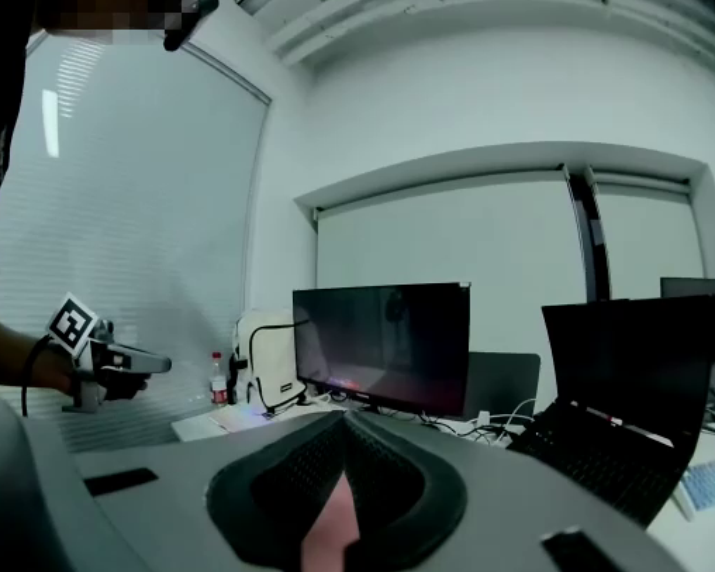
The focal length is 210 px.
The spot at pixel (245, 241) — depth? Measure in cm. Answer in JSON. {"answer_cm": 88.5}
How far is the spot at pixel (210, 392) away from the spot at pixel (156, 323)? Measure in cm. Answer in JSON. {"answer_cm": 32.8}
How far away from the viewer does the spot at pixel (270, 113) sit? Measure in cm. Answer in JSON. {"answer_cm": 99.4}
Need depth of the spot at pixel (521, 419) from the camera. Measure in cm. Answer in JSON. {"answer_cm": 50.3}
depth of the spot at pixel (210, 392)
Measure in cm. Answer in JSON. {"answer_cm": 65.1}
Work out how far the spot at pixel (527, 430) is from the camera's viewpoint. Measure in cm. Answer in JSON. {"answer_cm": 37.2}
What's the camera depth reading for the spot at pixel (156, 323)? Measure in cm. Answer in JSON. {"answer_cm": 53.4}
